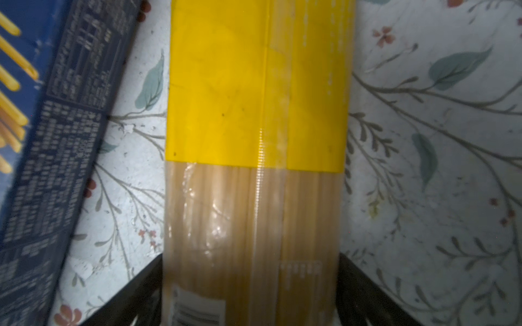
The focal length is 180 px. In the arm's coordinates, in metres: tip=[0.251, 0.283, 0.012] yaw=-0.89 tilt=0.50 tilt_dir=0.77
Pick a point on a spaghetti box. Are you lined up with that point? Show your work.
Spaghetti box: at (66, 40)
Where the gripper would land: (249, 263)
Gap right in the picture ≈ -0.069 m
Gap up in the picture ≈ 0.093 m
Picture right, in the arm's axes = (cos(yaw), sin(yaw)) = (cos(-0.89), sin(-0.89)) = (0.629, -0.777)
Picture up, in the arm's axes = (-sin(yaw), cos(yaw)) = (0.777, 0.629)
Move = gap right × picture right + gap up × picture up = -0.069 × (0.629, -0.777) + 0.093 × (0.777, 0.629) = (0.029, 0.112) m
Goal = tip + move = (0.251, 0.283) + (0.029, 0.112) = (0.280, 0.395) m
Length of the move = √(0.029² + 0.112²) = 0.116 m
Lined up (within 0.02 m)? 0.116 ≥ 0.02, so no
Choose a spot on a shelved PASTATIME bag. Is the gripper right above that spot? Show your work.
Shelved PASTATIME bag: at (261, 56)
Where the gripper would land: (249, 263)
Gap right in the picture ≈ 0.007 m
Gap up in the picture ≈ 0.086 m
Picture right, in the arm's axes = (cos(yaw), sin(yaw)) = (cos(-0.89), sin(-0.89)) = (0.629, -0.777)
Picture up, in the arm's axes = (-sin(yaw), cos(yaw)) = (0.777, 0.629)
Move = gap right × picture right + gap up × picture up = 0.007 × (0.629, -0.777) + 0.086 × (0.777, 0.629) = (0.071, 0.049) m
Goal = tip + move = (0.251, 0.283) + (0.071, 0.049) = (0.322, 0.332) m
Length of the move = √(0.071² + 0.049²) = 0.086 m
Lined up (within 0.02 m)? 0.086 ≥ 0.02, so no
